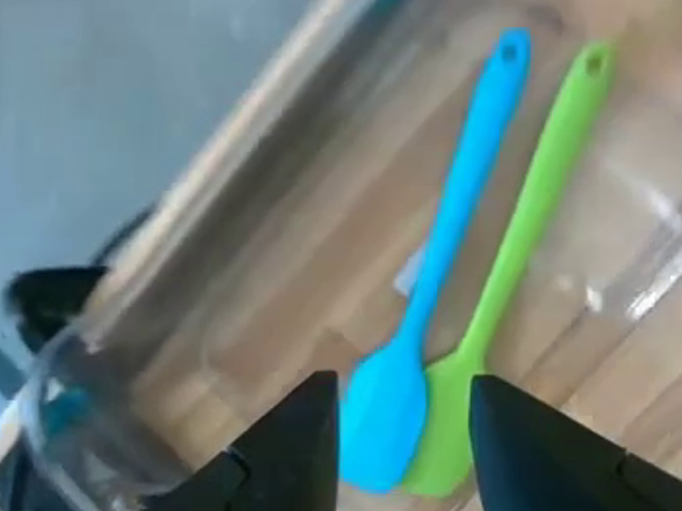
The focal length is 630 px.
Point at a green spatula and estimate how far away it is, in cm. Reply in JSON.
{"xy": [436, 475], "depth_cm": 28.1}
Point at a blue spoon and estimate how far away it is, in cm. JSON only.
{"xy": [385, 397], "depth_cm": 27.6}
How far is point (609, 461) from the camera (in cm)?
7.3
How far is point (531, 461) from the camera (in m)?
0.079
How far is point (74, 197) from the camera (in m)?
1.229
